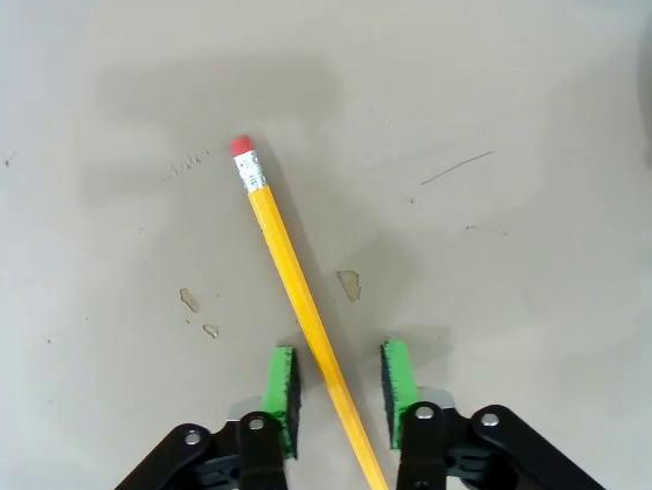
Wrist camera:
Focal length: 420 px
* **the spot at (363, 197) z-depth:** 5.6 inches
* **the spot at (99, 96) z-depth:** 4.9 inches
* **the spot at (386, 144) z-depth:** 5.4 inches
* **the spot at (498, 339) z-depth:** 6.3 inches
